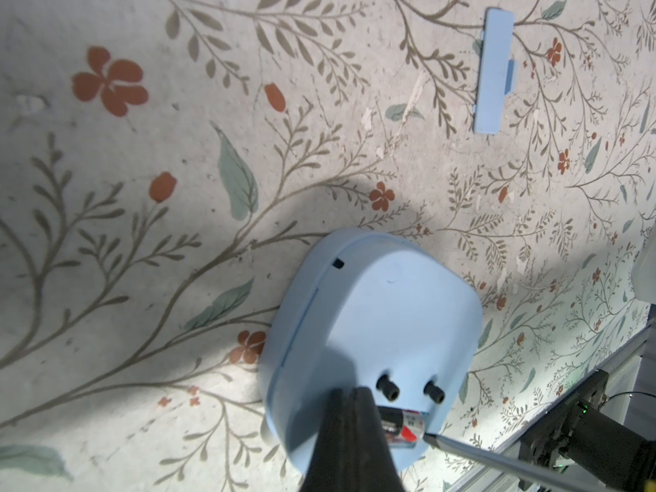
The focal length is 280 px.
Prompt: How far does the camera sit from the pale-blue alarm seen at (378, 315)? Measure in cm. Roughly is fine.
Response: 9

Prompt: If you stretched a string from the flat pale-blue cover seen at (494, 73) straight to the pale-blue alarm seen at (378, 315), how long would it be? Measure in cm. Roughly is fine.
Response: 14

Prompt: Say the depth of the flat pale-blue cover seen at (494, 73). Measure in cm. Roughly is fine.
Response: 14

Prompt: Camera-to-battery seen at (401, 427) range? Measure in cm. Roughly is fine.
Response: 11

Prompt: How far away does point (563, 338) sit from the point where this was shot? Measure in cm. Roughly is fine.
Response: 27

